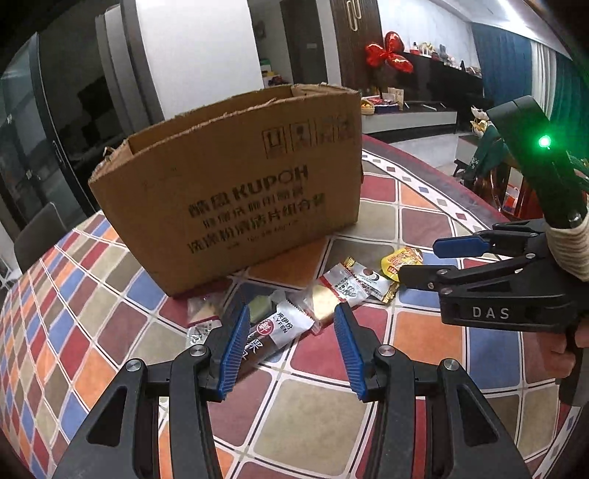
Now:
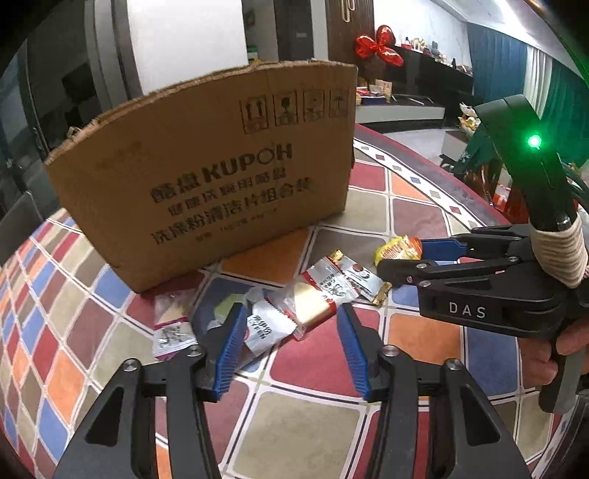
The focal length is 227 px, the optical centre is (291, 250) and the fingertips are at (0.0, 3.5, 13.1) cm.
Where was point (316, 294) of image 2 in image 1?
[331, 295]
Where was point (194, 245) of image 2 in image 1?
[224, 253]
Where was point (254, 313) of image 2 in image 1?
[278, 311]
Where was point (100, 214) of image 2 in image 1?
[141, 227]
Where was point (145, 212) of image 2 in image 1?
[183, 225]
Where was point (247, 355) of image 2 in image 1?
[270, 347]
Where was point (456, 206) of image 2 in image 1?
[462, 213]
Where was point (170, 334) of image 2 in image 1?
[202, 330]
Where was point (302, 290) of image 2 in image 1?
[319, 292]
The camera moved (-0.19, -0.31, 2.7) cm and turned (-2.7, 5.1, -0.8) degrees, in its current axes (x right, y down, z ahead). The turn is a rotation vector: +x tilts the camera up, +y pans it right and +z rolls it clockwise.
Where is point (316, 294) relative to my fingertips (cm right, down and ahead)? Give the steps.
Same point in image 1: (331, 295)
Lens distortion: small
Corrected for the turn = (331, 295) rotated by (2.7, -5.1, 0.8) degrees = (310, 284)
Disparity in y = 284 - 294 = -10 px
Pixels from centre = 284 - 250 = 34 px
Depth = (focal length · move down - pixels from centre · move ahead) / disparity = (227 · (-0.31) - 34 · 2.7) / (-10) = (-70.37 - 91.8) / (-10) = -162.17 / (-10) = 16.2 cm
Right of the camera = (x - centre x) · depth / focal length = (316 - 291) · 16.2 / 227 = 1.8 cm
Down from the camera = (y - centre y) · depth / focal length = (294 - 250) · 16.2 / 227 = 3.1 cm
From the fingertips = (right, down, depth) - fingertips = (1.8, 3.1, 16.2) - (0.0, 3.5, 13.1) = (1.8, -0.4, 3.1) cm
Is that point where the fingertips would close? no
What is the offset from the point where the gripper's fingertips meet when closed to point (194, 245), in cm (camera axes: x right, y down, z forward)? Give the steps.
Same point in image 1: (224, 253)
Lens distortion: small
Corrected for the turn = (224, 253) rotated by (2.7, -5.1, 0.8) degrees = (201, 241)
Disparity in x = 201 - 194 = 7 px, too small to triangulate
Estimated depth ≈ 17.3 cm
Right of the camera ≈ -7.9 cm
Down from the camera ≈ -0.4 cm
From the fingertips = (right, down, depth) - fingertips = (-7.9, -0.4, 17.3) - (0.0, 3.5, 13.1) = (-7.9, -3.9, 4.2) cm
Is that point where the fingertips would close? no
